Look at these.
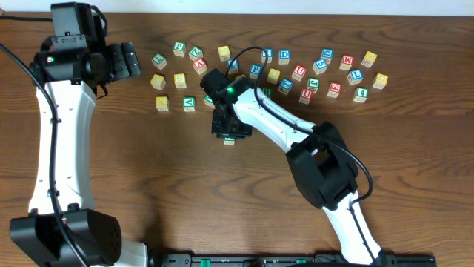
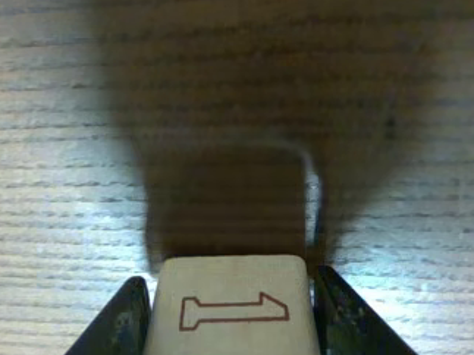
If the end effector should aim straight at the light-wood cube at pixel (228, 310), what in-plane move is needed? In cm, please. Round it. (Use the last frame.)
Right by 0 centimetres and up by 1 centimetre.

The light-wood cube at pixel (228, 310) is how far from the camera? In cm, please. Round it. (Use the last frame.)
8 centimetres.

